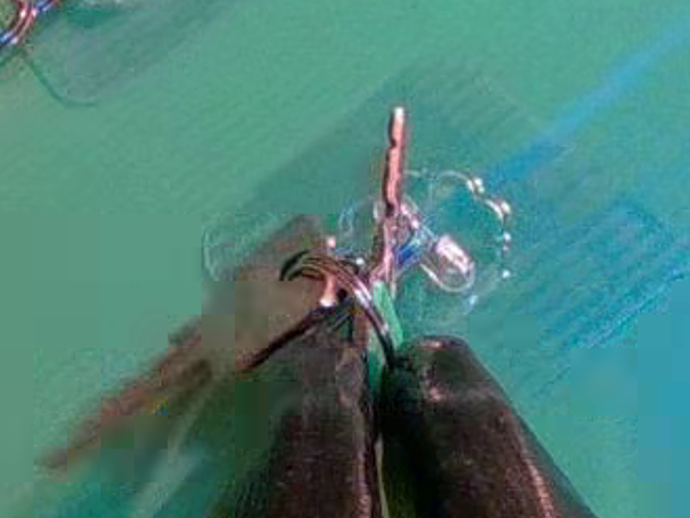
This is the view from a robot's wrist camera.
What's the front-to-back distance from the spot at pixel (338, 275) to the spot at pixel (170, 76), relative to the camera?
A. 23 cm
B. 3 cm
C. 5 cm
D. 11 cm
B
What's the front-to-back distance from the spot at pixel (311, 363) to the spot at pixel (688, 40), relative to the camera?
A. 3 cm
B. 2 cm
A
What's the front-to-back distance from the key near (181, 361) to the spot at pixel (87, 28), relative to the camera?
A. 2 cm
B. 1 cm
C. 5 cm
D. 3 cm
D
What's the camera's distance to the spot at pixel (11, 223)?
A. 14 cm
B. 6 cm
A
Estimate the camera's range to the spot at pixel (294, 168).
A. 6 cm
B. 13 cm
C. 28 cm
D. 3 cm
B
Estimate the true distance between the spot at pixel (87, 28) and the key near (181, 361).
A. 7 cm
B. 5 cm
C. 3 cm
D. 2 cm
A
